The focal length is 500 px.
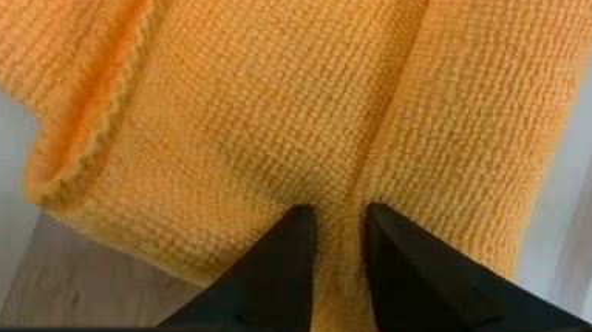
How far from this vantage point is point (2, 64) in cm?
8.9

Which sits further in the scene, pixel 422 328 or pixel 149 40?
pixel 149 40

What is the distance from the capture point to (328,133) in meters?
0.105

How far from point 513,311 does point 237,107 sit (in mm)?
63

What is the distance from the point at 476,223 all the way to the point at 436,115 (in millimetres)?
24

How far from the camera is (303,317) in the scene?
8.0cm

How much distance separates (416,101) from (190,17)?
0.050m

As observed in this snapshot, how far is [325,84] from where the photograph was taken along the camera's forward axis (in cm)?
10.6

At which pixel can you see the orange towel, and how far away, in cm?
[333,186], 10.6 cm

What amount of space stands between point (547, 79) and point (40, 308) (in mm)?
112

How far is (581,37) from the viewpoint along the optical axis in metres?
0.104

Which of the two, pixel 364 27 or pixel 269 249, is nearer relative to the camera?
pixel 269 249

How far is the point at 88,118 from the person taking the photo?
9.2 centimetres

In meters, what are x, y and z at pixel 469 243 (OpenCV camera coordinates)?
(0.036, 0.016, 0.106)

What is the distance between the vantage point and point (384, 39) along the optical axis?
0.109 metres

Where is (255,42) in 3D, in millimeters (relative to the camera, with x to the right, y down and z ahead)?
(-8, -26, 102)

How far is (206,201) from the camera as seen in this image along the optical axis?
0.099 meters

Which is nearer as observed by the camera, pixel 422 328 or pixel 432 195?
pixel 422 328
